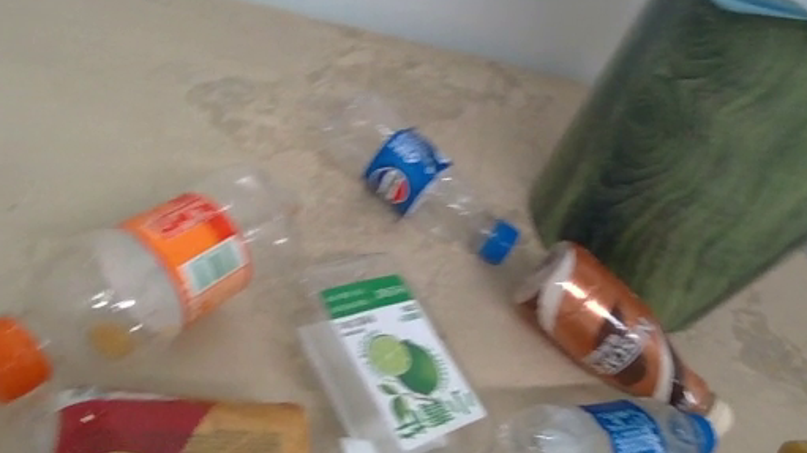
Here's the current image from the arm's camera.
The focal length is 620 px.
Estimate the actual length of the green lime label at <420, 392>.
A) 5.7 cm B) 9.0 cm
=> B
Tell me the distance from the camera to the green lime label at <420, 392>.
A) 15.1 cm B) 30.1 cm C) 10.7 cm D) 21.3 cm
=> B
